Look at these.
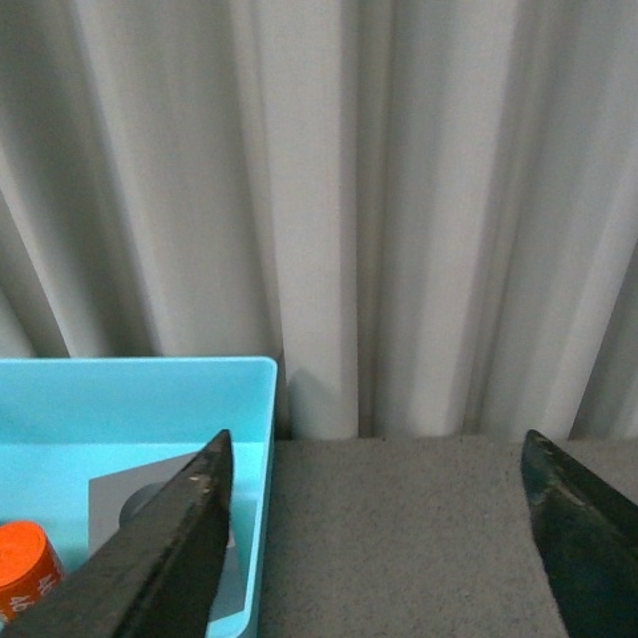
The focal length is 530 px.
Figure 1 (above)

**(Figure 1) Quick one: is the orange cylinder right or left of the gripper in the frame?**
left

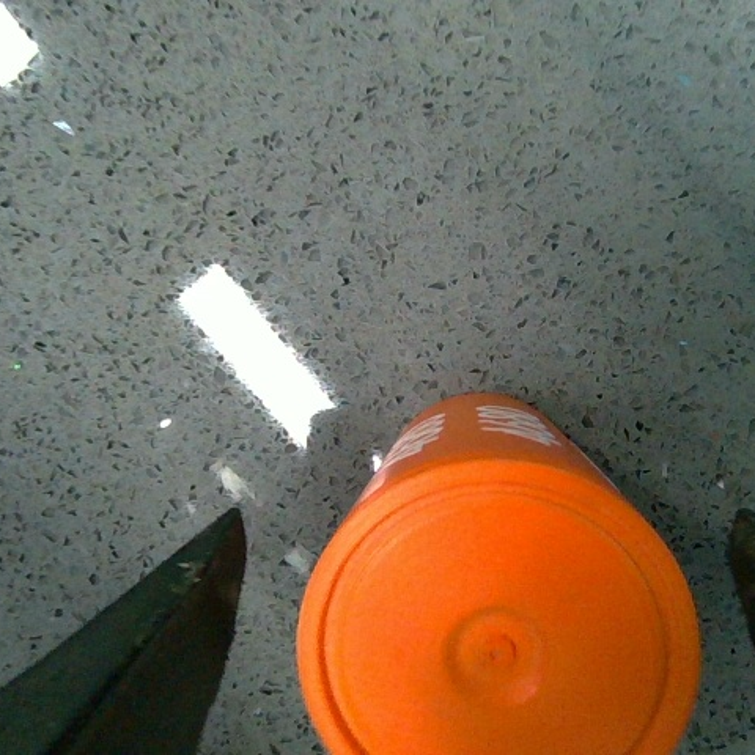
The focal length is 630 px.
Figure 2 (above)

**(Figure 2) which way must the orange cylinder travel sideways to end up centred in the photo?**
left

